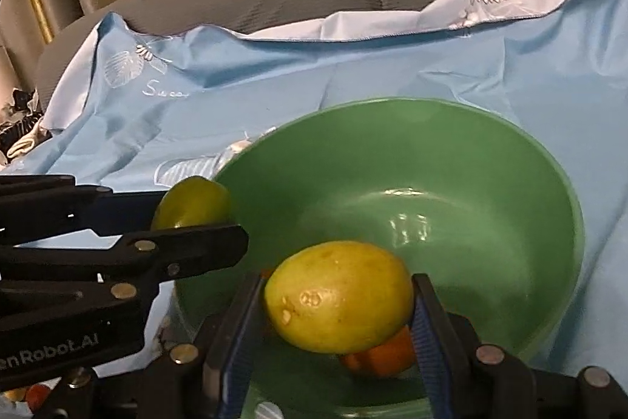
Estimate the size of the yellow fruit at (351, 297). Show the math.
Physical size: about 4.4 cm
Endpoints: (263, 297), (412, 297)
Apparent size = 412 - 263 = 149 px
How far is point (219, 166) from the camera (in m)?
0.325
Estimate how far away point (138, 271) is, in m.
0.098
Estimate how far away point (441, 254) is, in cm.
23.6
